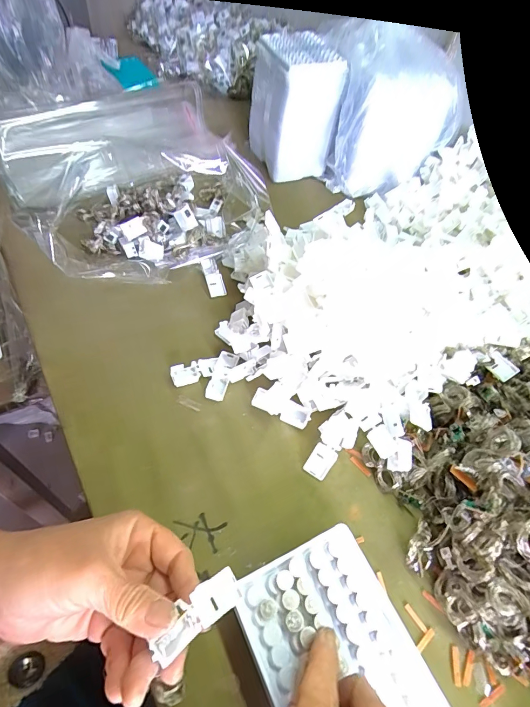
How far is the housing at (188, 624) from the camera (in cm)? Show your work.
Edge pixels: (151, 653), (235, 577)
True span ≈ 6.5 cm
Apparent span = √((235 − 151)² + (653 − 577)²) = 113 px
Focal length ≈ 370 px
Distance = focal length × true span ÷ apparent span = 370 × 6.5 ÷ 113 = 21.3 cm
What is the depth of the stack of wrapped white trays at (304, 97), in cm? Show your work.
Edge pixels: (306, 31), (285, 182)
True span ≈ 23.9 cm
Apparent span = √((306 − 285)² + (182 − 31)²) = 152 px
Distance = focal length × true span ÷ apparent span = 370 × 23.9 ÷ 152 = 58.2 cm
